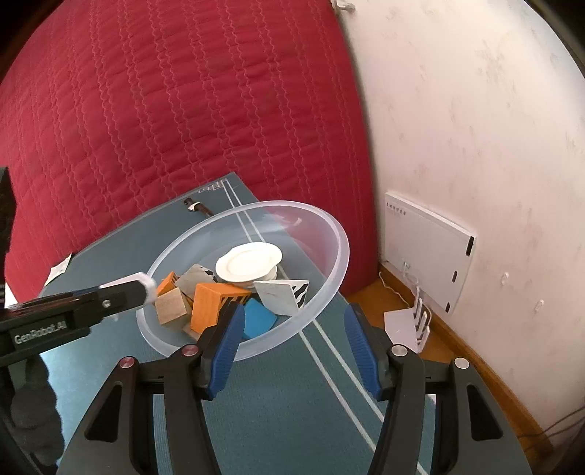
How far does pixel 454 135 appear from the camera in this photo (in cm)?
42.8

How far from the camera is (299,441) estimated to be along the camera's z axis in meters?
0.10

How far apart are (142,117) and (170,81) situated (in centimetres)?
12.7

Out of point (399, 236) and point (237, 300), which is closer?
point (237, 300)

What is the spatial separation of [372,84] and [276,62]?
1.100 feet

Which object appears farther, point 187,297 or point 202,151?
point 202,151

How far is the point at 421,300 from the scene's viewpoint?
81.5 centimetres

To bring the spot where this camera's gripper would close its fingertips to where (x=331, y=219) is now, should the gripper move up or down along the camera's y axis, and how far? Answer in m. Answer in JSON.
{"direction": "up", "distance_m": 0.067}

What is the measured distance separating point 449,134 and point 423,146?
0.371 ft

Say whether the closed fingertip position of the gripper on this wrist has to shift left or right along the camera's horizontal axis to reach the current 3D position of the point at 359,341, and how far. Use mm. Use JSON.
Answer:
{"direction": "right", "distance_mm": 27}

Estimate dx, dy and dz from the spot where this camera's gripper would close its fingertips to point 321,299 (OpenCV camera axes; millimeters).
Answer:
(18, -1, 25)

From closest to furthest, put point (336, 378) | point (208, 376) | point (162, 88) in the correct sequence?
point (208, 376) → point (336, 378) → point (162, 88)

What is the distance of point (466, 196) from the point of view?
1.568 ft

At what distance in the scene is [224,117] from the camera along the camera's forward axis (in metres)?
0.54

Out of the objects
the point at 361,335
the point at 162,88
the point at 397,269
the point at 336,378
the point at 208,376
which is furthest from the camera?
the point at 397,269

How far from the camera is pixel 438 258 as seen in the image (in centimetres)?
66.2

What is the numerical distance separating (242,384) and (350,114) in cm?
80.8

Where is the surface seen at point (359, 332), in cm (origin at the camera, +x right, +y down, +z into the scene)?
(2.8, 3.6, 9.0)

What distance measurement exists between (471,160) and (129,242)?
2.828 feet

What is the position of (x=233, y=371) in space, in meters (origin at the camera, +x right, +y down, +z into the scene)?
(-0.048, 0.097, 0.155)

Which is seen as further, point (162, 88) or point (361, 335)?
point (162, 88)

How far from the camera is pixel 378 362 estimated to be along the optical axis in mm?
69

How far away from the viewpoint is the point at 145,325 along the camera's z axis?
163 mm

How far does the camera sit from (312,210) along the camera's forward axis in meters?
0.26

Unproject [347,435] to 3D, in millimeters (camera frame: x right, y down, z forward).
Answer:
(33, 116, 101)

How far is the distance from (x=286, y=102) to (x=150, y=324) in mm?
666

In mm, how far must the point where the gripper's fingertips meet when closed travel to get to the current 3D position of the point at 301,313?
19
